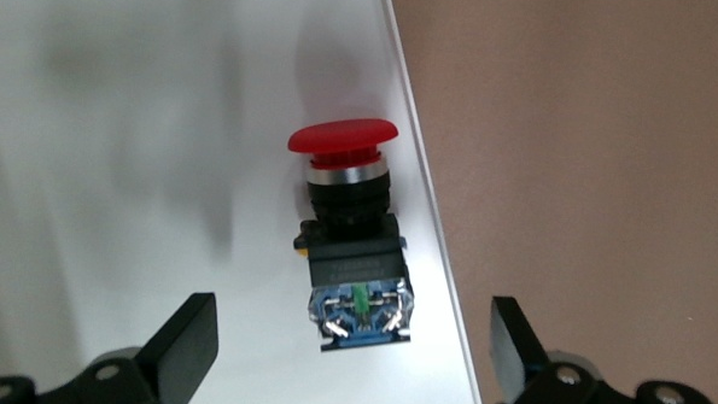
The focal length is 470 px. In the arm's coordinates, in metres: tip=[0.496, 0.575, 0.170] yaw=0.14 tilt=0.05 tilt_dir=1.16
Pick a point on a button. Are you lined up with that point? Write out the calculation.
Button: at (350, 233)
Going straight down, the gripper lands at: (358, 308)
Gap right in the picture: about -0.002 m
Gap up in the picture: about 0.027 m
Picture right, in the arm's axes = (cos(yaw), sin(yaw)) = (cos(0.14), sin(0.14)) = (0.990, 0.140)
Picture up, in the arm's axes = (-sin(yaw), cos(yaw)) = (-0.140, 0.990)
Move = gap right * picture right + gap up * picture up = -0.002 * (0.990, 0.140) + 0.027 * (-0.140, 0.990) = (-0.006, 0.026) m
Goal = tip + move = (0.496, 0.575) + (-0.006, 0.026) = (0.490, 0.601) m
Distance to move = sqrt((-0.006)^2 + 0.026^2) = 0.027 m
Lined up (within 0.02 m)? 0.027 >= 0.02, so no
